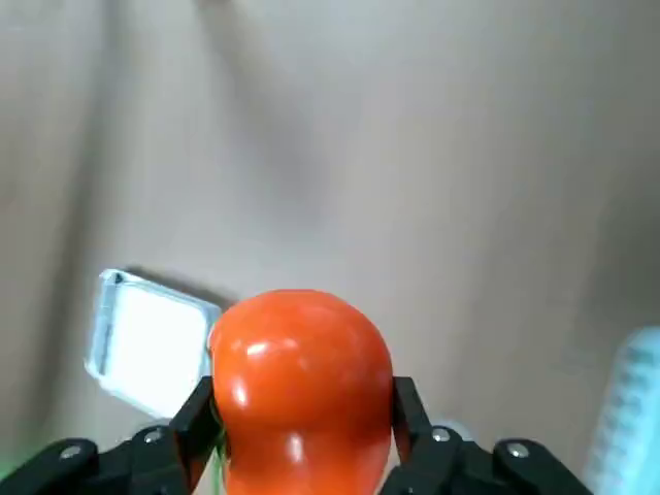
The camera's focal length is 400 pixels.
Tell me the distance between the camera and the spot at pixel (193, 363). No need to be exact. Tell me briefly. Somewhere near 440 mm.
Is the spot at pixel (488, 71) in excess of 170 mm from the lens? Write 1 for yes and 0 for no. 1
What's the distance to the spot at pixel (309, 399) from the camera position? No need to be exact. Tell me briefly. That's 122 mm.
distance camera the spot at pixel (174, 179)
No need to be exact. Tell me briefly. Depth: 496 mm.
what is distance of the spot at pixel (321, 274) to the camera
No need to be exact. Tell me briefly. About 411 mm from the camera.
